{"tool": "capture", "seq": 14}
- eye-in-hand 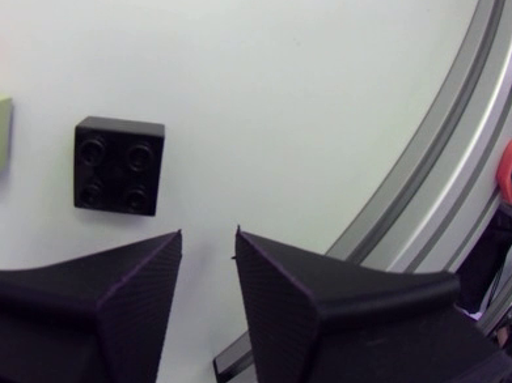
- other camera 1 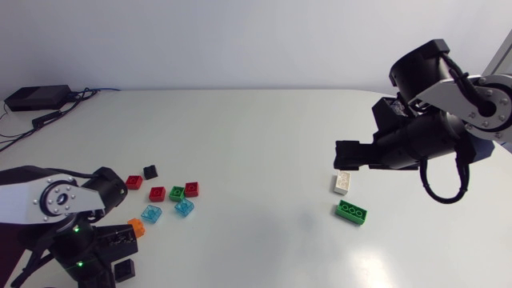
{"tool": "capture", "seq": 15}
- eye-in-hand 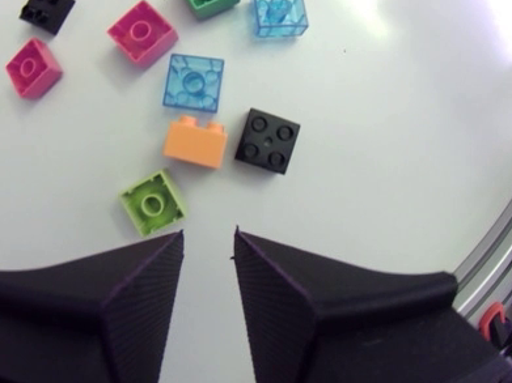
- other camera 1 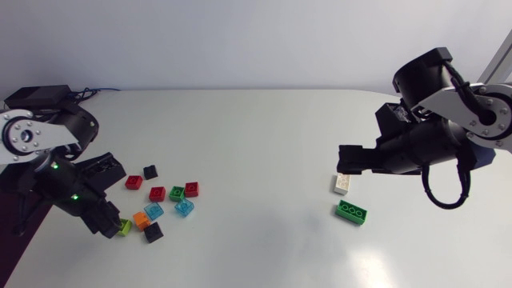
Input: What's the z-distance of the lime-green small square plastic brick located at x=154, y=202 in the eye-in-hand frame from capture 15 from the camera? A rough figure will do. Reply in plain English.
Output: The range from the camera to the lime-green small square plastic brick located at x=154, y=202 in the eye-in-hand frame from capture 15 is 0.18m.
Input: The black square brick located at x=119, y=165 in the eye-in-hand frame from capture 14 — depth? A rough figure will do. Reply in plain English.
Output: The depth at the black square brick located at x=119, y=165 in the eye-in-hand frame from capture 14 is 0.09m.
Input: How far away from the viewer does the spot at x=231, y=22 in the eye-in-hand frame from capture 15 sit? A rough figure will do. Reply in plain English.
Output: In camera coordinates, the spot at x=231, y=22 in the eye-in-hand frame from capture 15 has a depth of 0.17m.
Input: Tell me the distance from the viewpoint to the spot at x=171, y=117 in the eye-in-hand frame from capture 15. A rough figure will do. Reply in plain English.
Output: The estimated depth of the spot at x=171, y=117 in the eye-in-hand frame from capture 15 from the camera is 0.18m.
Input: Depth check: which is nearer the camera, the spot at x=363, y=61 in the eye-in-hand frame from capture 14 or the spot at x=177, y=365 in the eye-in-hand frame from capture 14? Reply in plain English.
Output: Comparing how far the spot at x=363, y=61 in the eye-in-hand frame from capture 14 and the spot at x=177, y=365 in the eye-in-hand frame from capture 14 are from the camera, the nearer is the spot at x=363, y=61 in the eye-in-hand frame from capture 14.
